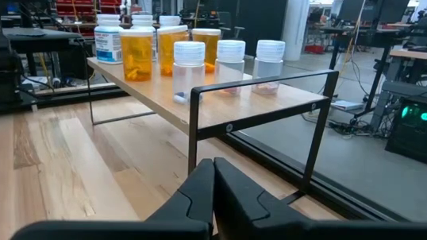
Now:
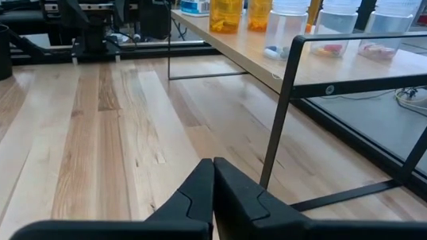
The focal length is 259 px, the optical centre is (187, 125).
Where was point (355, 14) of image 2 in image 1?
[243, 61]
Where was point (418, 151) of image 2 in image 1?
[311, 162]
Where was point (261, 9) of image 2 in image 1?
[168, 58]
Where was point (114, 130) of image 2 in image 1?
[35, 188]
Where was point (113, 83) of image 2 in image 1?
[30, 136]
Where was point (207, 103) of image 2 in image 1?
[133, 145]
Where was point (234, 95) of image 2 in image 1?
[159, 133]
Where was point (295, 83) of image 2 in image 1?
[199, 127]
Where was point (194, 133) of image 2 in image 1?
[123, 177]
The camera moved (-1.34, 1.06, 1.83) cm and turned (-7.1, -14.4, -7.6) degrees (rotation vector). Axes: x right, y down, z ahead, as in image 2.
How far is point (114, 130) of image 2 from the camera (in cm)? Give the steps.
Same point in image 1: (35, 188)
Lens distortion: small
Without the rotation = (35, 188) rotated by (7.1, 14.4, 7.6) degrees = (110, 136)
Parallax in y = 136 - 130 = 6 px, too small to triangulate
Depth by eye ~ 39.7 cm
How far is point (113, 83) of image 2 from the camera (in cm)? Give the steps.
Same point in image 1: (30, 136)
Lens distortion: small
Without the rotation = (30, 136) rotated by (7.1, 14.4, 7.6) degrees = (110, 90)
Parallax in y = 90 - 83 = 7 px, too small to triangulate
Depth by eye ~ 55.1 cm
